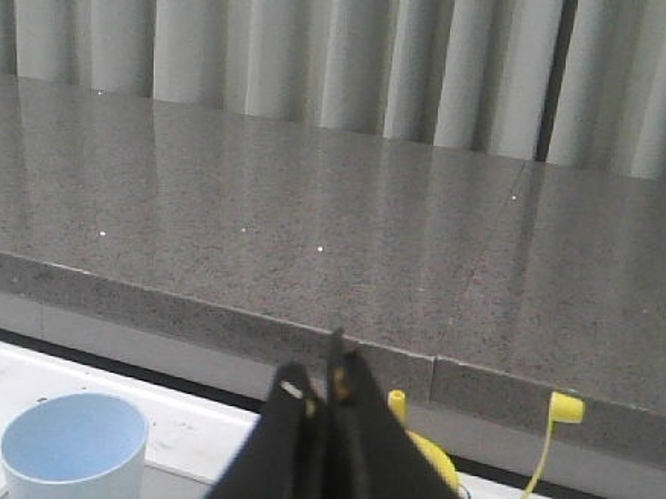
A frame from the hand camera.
Say the depth of pixel <364, 381>.
Roughly 0.103 m
I'd like the distance from the camera to pixel <57, 232>.
Roughly 0.722 m
Distance, pixel <57, 232> to pixel <364, 381>?
Roughly 0.676 m
As seen in the photo, which lies farther from the camera: pixel <373, 3> or pixel <43, 394>?
Pixel <373, 3>
Tell me which of pixel <315, 358> and pixel <329, 31> is more distant from the lens.
Pixel <329, 31>
For the log: distance between pixel <329, 31> and pixel <373, 3>?
Roughly 0.080 m
How far into the scene is pixel <291, 123>, counting from the camera?
Roughly 1.216 m
